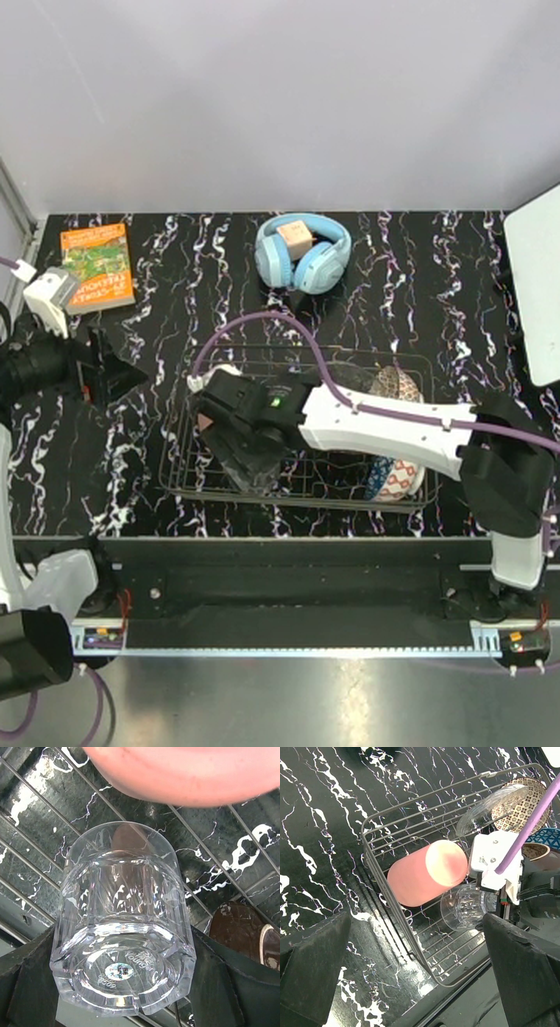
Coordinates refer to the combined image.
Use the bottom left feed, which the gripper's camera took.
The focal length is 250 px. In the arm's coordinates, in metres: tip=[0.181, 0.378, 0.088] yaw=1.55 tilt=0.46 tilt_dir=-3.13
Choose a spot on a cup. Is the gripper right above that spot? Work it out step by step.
Cup: pixel (123, 937)
Where the gripper would land: (124, 928)
Error right in the picture ≈ 0.002 m
Error up in the picture ≈ 0.024 m (measured in the arm's xy plane; from this camera angle, the point appears below the landing spot)
Picture right, in the arm's axes = (cos(yaw), sin(yaw)) = (cos(1.55), sin(1.55)) = (0.021, 1.000)
Picture up, in the arm's axes = (-sin(yaw), cos(yaw)) = (-1.000, 0.021)
Move = error right × picture right + error up × picture up = 0.002 × (0.021, 1.000) + 0.024 × (-1.000, 0.021) = (-0.024, 0.003) m
Target = tip + move = (0.181, 0.378) + (-0.024, 0.003) = (0.157, 0.381) m
Length of the move = √((-0.024)² + 0.003²) = 0.024 m
Lined up (within 0.02 m)? 0.024 ≥ 0.02, so no
